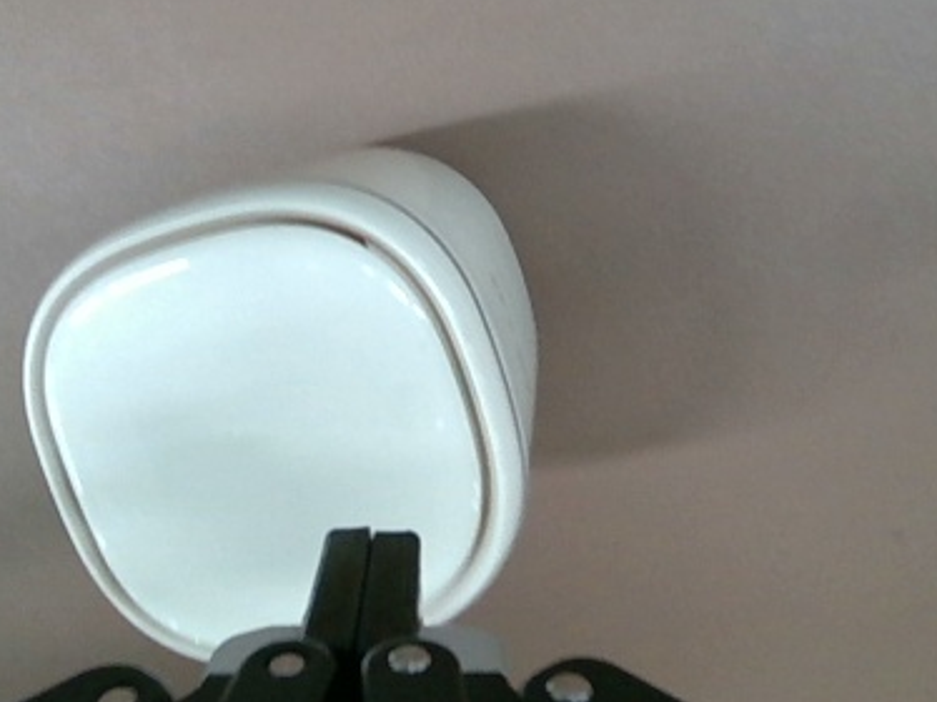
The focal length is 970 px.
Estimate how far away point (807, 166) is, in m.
0.339
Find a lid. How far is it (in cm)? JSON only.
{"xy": [261, 374], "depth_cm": 23.8}
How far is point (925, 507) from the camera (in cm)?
35.7
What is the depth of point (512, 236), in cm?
36.1
